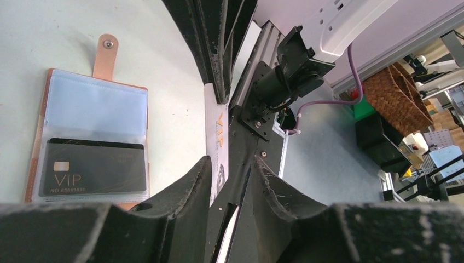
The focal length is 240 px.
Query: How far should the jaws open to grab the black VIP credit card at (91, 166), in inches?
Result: 2.0 inches
